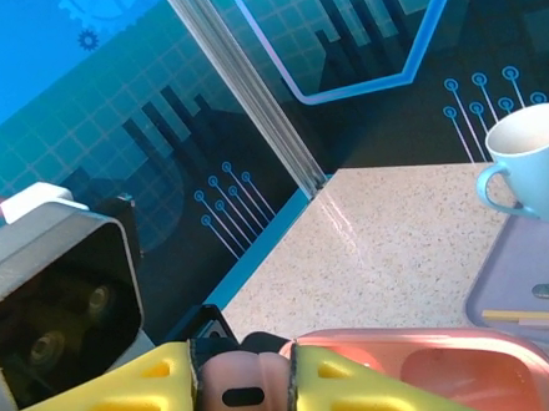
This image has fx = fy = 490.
Seen from the camera, point column 416, row 112 lies further off than point column 525, row 263 by about 18.7 cm.
The camera depth at the pink earbud at column 240, row 387 is 8.3 cm.
Weighing point column 429, row 72 against the grey tray at column 518, row 288 for camera distance, the nearer is the grey tray at column 518, row 288.
Measured from the camera, point column 539, row 178 is 48.9 cm away.
Point column 253, row 232 is at a depth of 88.7 cm.
The camera sees point column 326, row 212 at a depth of 80.5 cm.
From the lens, point column 416, row 323 is about 53.3 cm away.
